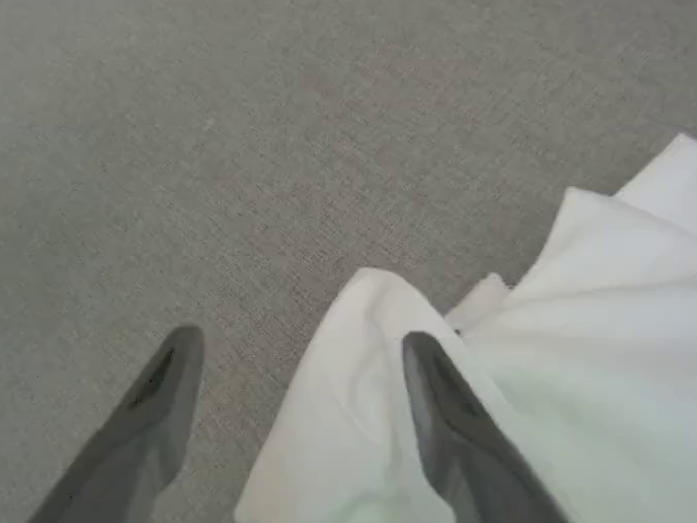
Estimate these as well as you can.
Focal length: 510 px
Looking through the camera, the spot at pixel [557, 334] is about 142 millimeters away.
Along the optical axis, the spot at pixel [594, 243] is offset behind the spot at pixel [508, 478] by 81 millimeters.
The distance from the camera to the spot at pixel [679, 258] is 151 millimeters.
In the depth comparison of the spot at pixel [6, 449] and the spot at pixel [93, 71], the closer one is the spot at pixel [6, 449].
The spot at pixel [6, 449] and the spot at pixel [679, 258] sit about 242 millimeters from each other.
Between the spot at pixel [594, 243] and the spot at pixel [557, 334], the distance is 31 millimeters.
The spot at pixel [471, 490] sits 74 millimeters from the camera.
